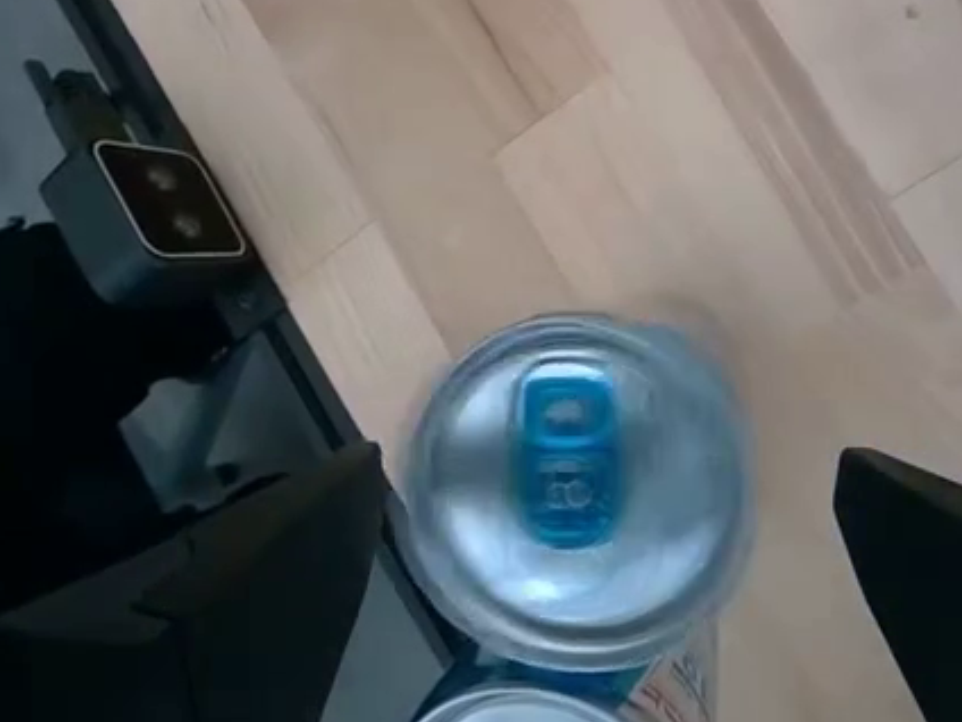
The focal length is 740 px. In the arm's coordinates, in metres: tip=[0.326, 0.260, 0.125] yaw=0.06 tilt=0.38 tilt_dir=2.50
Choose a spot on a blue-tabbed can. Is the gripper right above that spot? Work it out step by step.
Blue-tabbed can: at (575, 484)
Spot straight below the gripper: (630, 443)
Gap right in the image ≈ -0.008 m
Gap up in the image ≈ -0.007 m
Image right, in the arm's axes = (cos(yaw), sin(yaw)) = (cos(0.06), sin(0.06)) = (0.998, 0.060)
Image up, in the arm's axes = (-sin(yaw), cos(yaw)) = (-0.060, 0.998)
Move = gap right × image right + gap up × image up = -0.008 × (0.998, 0.060) + (-0.007) × (-0.060, 0.998) = (-0.008, -0.007) m
New position = tip + move = (0.326, 0.260) + (-0.008, -0.007) = (0.318, 0.253) m
Distance to move = √((-0.008)² + (-0.007)²) = 0.011 m
Lined up (within 0.02 m)? 0.011 < 0.02, so yes
